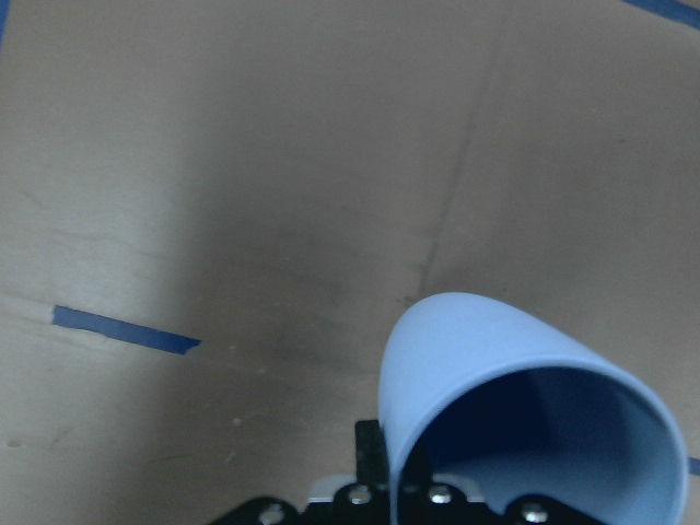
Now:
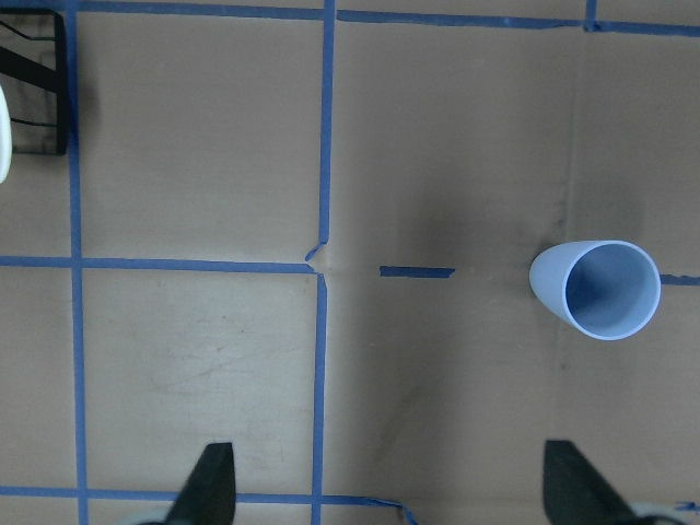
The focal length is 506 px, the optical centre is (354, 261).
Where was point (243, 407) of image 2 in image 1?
out of view
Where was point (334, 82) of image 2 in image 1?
out of view
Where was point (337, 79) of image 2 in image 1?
out of view
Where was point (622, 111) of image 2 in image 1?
[564, 130]
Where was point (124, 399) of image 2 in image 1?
out of view
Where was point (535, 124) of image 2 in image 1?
[404, 111]
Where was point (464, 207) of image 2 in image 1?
[239, 231]
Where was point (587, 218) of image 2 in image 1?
hidden
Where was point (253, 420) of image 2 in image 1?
out of view
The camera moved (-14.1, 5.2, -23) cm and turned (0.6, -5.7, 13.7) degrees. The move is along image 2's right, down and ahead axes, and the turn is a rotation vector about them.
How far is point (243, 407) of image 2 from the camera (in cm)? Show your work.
In image 1: out of view, so can't triangulate
Depth by eye ≈ 51.1 cm
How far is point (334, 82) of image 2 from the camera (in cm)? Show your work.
In image 1: out of view, so can't triangulate
Depth by eye ≈ 47.8 cm
